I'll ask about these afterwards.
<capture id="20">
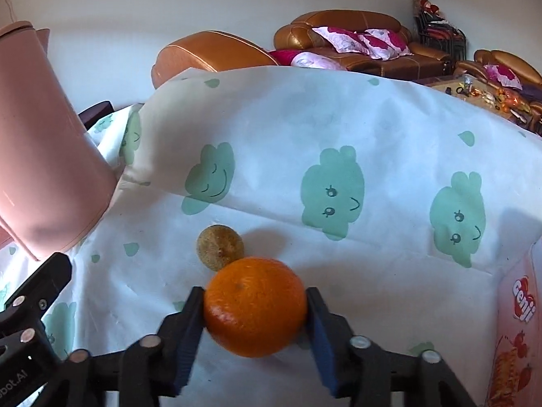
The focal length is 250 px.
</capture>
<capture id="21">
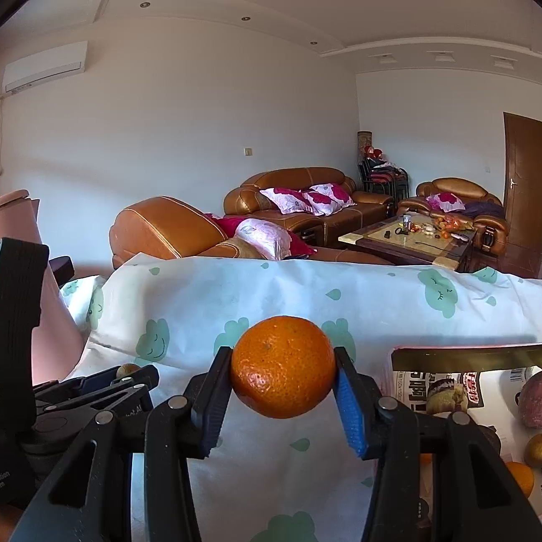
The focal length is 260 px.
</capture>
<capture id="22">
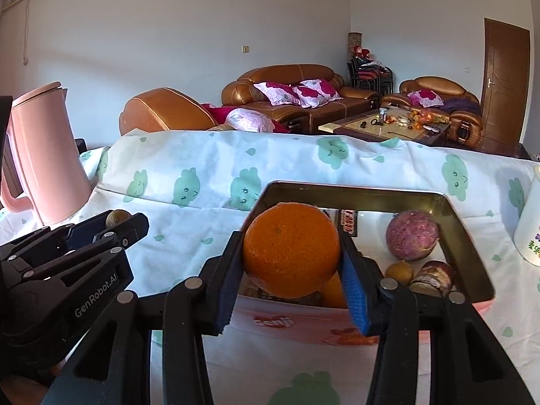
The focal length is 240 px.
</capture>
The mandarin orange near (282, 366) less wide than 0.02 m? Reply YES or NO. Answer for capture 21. NO
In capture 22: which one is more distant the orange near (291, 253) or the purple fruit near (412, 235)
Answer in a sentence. That's the purple fruit.
